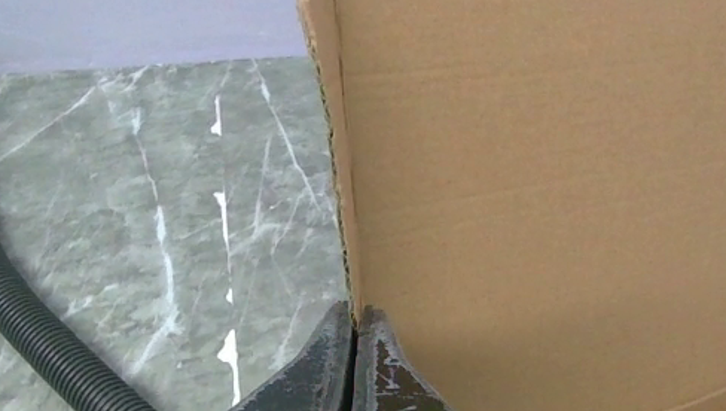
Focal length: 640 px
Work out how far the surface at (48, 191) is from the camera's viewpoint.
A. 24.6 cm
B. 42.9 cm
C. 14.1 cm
B
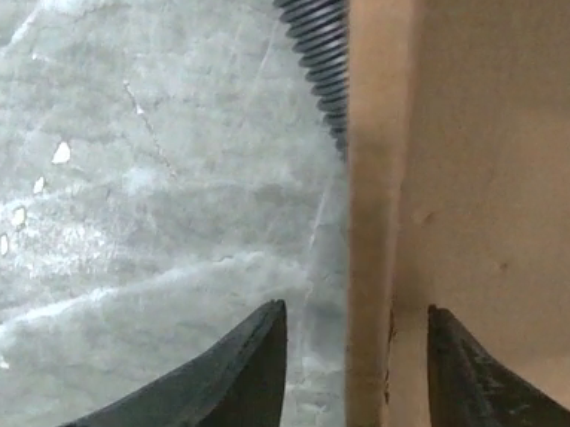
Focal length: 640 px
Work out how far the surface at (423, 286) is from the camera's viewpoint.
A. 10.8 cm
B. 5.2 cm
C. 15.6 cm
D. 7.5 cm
C
